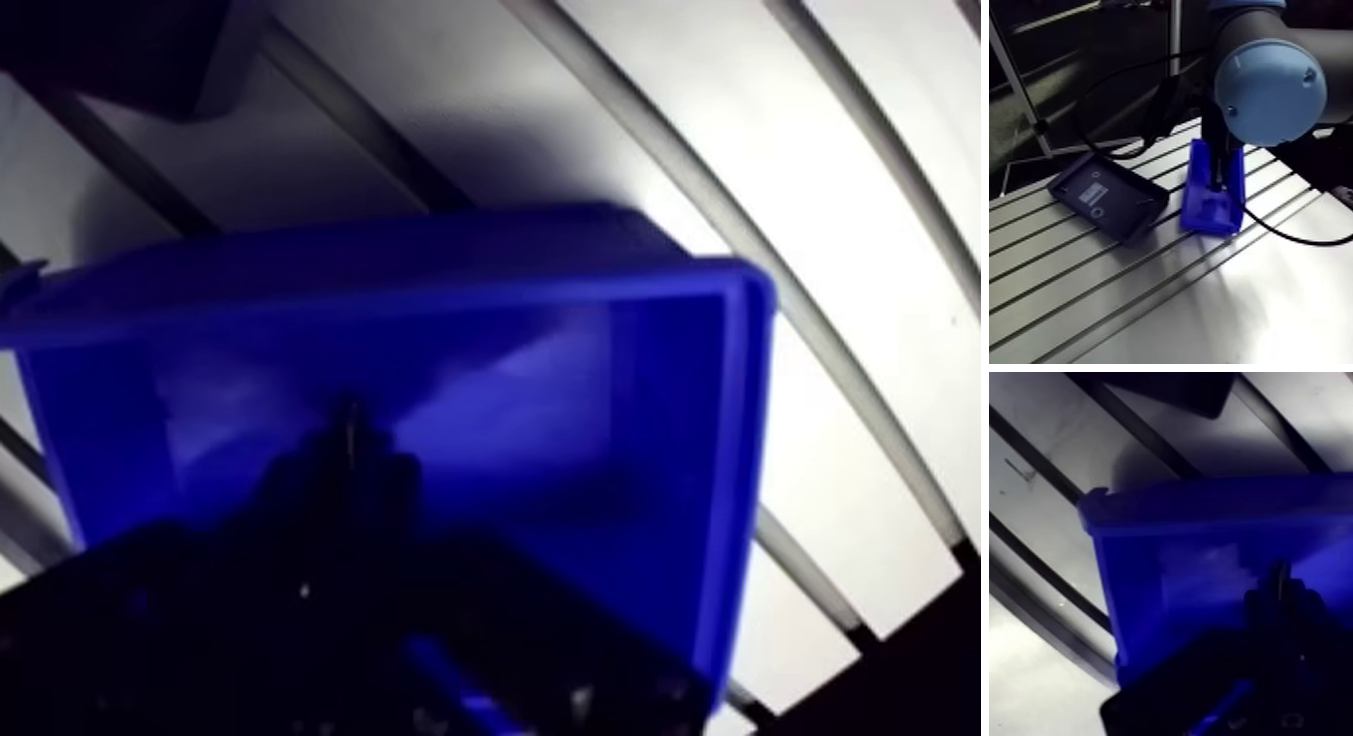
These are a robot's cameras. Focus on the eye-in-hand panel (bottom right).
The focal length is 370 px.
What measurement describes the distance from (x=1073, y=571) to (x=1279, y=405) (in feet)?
0.476

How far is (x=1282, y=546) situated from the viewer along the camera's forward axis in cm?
19.2

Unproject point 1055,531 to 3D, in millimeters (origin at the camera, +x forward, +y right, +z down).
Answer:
(204, -66, -12)

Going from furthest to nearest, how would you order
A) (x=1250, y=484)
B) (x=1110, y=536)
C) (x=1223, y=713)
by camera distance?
(x=1250, y=484), (x=1110, y=536), (x=1223, y=713)

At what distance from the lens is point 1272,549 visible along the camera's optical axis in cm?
19.3

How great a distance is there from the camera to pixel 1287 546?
0.629 feet

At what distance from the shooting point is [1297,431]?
0.171 m

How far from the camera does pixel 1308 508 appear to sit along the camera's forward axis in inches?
4.56

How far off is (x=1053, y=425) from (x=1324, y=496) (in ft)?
0.453

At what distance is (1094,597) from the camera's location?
0.219 meters

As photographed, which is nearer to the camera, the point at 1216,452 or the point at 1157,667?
the point at 1157,667

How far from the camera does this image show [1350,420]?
164 millimetres

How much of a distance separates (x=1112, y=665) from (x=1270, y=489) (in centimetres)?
15.9

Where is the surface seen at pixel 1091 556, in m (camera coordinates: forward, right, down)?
(0.208, -0.045, 0.001)

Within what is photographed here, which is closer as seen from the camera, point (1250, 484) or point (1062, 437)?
point (1250, 484)

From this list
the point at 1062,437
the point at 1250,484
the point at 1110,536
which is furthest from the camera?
the point at 1062,437

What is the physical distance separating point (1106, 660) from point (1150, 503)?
0.134m

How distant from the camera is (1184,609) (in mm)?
212

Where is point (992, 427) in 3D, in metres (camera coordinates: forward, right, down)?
(0.186, -0.104, -0.072)

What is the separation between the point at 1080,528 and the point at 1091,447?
1.77 inches

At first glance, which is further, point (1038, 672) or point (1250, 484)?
point (1038, 672)

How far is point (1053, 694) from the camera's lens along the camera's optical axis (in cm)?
24.1

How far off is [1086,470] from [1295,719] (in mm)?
158
